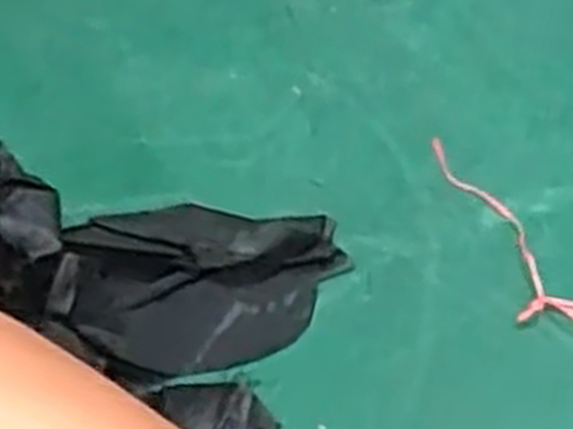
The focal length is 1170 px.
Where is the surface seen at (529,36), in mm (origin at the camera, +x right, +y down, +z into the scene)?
(268, -198, 1282)

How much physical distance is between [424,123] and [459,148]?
4.6 centimetres

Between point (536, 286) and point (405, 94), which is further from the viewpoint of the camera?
point (405, 94)

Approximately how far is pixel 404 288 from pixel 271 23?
15.55 inches

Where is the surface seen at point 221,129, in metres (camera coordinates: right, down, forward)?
(-0.067, -0.087, 1.221)

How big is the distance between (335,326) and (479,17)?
16.76 inches

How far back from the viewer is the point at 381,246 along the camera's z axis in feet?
3.576

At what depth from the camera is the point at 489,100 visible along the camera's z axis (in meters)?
1.210

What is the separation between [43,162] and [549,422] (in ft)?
1.882

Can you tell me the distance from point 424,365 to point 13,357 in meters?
0.744

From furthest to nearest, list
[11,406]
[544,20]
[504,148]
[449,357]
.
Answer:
1. [544,20]
2. [504,148]
3. [449,357]
4. [11,406]

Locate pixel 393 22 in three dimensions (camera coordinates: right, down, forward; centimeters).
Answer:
(11.8, -21.1, 128.5)

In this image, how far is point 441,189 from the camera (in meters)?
1.150

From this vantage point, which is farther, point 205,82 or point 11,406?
point 205,82

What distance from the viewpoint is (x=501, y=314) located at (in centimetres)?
105.1

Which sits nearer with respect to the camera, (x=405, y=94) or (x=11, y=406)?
(x=11, y=406)

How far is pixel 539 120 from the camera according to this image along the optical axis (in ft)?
3.957

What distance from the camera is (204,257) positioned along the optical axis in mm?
1049

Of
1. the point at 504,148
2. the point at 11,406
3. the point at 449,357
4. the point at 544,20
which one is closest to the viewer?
the point at 11,406

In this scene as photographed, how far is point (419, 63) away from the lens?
123.9 centimetres

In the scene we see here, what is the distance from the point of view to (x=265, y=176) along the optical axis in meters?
1.179

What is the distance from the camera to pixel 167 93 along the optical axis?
49.57 inches

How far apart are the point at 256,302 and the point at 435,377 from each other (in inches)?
6.98
